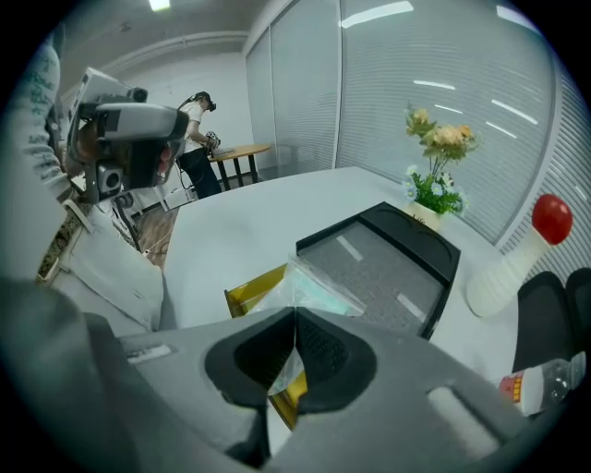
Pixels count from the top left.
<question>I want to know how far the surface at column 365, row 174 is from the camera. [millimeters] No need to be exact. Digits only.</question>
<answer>723</answer>
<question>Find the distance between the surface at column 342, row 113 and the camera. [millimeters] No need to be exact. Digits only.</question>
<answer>745</answer>
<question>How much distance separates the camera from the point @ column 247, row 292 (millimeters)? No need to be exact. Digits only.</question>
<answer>200</answer>
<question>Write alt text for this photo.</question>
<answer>A gripper reaches over a white table holding a black tray, a yellow box with a plastic packet, and a vase of flowers.</answer>
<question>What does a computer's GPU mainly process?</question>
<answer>Graphics and images</answer>
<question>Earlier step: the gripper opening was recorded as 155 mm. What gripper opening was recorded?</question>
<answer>The recorded gripper opening was 155 mm.</answer>
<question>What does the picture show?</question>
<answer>It shows a wide-angle view from a gripper working at a white table with a tray, a packet and flowers on it.</answer>
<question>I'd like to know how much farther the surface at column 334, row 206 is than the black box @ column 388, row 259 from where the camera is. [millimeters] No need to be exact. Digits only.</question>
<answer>242</answer>
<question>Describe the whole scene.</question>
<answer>A gripper with dark fingertips is over a white table in a room with glass partitions. On the table are a black tray, a yellow box with a clear plastic packet, a flower arrangement, and a white object with a red ball-shaped top. In the background, a person wearing a headset stands near a wooden table.</answer>
